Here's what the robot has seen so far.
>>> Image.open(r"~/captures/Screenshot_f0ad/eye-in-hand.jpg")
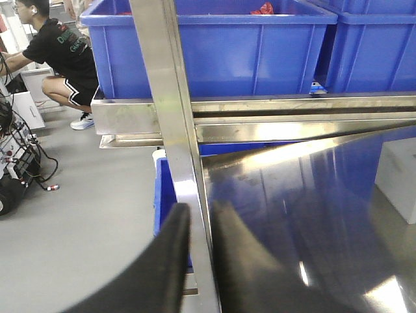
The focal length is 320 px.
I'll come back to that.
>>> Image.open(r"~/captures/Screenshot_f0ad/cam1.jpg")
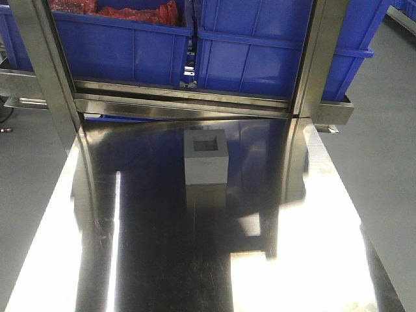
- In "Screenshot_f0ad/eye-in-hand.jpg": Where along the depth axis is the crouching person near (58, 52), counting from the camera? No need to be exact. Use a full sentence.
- From where the picture was taken, the crouching person near (58, 52) is about 2.1 m away.
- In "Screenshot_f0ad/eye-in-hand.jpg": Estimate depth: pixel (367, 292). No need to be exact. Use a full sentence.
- The camera is separated from pixel (367, 292) by 0.4 m.
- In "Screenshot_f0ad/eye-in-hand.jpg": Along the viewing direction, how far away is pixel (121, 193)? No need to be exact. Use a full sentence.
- Looking through the camera, pixel (121, 193) is about 1.8 m away.
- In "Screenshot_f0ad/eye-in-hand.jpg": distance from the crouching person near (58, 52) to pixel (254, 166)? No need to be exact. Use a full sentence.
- Measured point to point, the crouching person near (58, 52) and pixel (254, 166) are 1.9 m apart.
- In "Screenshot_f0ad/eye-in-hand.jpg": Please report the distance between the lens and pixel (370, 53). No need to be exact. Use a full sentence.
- The scene depth at pixel (370, 53) is 0.7 m.
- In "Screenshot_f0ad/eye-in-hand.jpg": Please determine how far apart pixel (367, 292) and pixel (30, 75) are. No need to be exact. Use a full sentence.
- The segment joining pixel (367, 292) and pixel (30, 75) has a length of 2.8 m.
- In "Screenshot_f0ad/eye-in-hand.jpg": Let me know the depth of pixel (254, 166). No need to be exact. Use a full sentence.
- The image puts pixel (254, 166) at a depth of 0.6 m.
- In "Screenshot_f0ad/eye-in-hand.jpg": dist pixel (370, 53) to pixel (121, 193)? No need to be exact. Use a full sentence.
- The straight-line distance between pixel (370, 53) and pixel (121, 193) is 1.4 m.
